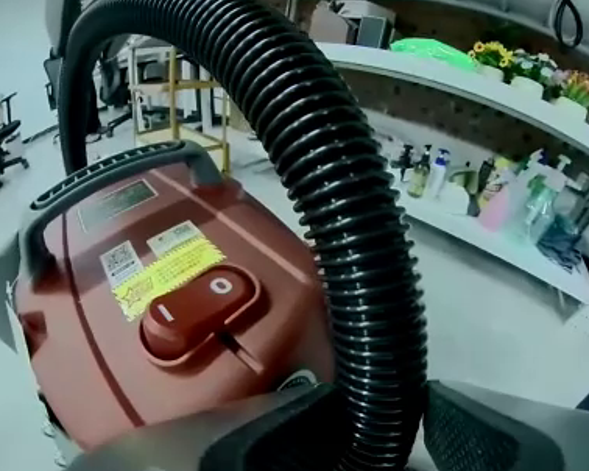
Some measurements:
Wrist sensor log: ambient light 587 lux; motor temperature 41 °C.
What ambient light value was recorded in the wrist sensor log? The recorded ambient light value was 587 lux.
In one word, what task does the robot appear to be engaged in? Cleaning
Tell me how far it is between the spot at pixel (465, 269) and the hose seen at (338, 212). 896 mm
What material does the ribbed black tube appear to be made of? Flexible plastic
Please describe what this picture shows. The picture shows a reddish vacuum cleaner with a ribbed black hose close to the gripper, with shelves of bottles and flowers in the background.
